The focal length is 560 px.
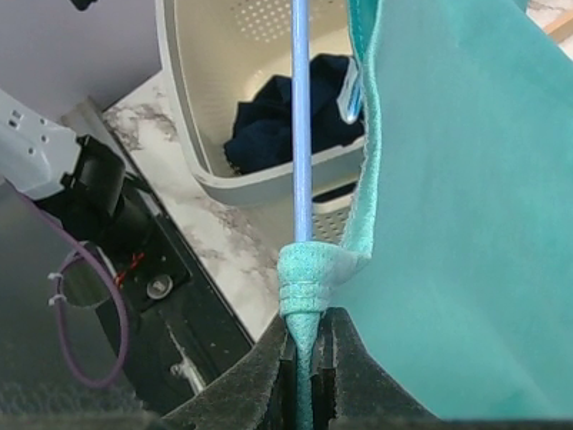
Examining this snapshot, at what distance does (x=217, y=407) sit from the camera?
81 mm

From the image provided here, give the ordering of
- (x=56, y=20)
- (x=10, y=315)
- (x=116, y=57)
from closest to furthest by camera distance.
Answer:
(x=10, y=315) < (x=56, y=20) < (x=116, y=57)

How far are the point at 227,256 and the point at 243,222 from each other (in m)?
0.044

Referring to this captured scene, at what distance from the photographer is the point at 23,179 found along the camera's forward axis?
543 millimetres

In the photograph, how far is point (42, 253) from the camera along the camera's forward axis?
73.3cm

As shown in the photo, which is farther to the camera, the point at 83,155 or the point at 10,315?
the point at 10,315

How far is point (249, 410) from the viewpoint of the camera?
79 mm

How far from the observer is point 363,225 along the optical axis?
0.160 meters

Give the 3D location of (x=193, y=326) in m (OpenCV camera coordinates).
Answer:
(-0.097, 0.118, 0.598)

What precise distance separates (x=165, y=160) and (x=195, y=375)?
300mm

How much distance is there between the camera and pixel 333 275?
13.6 centimetres

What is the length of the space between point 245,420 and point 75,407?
1.931 ft

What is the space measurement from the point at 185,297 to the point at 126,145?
10.78 inches

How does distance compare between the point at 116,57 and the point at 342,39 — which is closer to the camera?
the point at 342,39

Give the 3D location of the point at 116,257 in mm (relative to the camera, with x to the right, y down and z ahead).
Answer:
(-193, 50, 660)

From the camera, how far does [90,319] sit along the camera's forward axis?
0.650m

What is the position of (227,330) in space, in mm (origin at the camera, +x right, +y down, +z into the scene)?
(-59, 119, 579)

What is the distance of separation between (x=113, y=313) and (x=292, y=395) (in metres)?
0.594

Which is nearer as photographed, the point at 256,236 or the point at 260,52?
the point at 256,236

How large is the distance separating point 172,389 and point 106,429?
565 millimetres

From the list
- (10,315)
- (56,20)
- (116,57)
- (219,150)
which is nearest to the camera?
(219,150)

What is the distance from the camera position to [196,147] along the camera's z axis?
45.3 centimetres

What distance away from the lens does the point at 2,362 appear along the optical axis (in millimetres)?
662
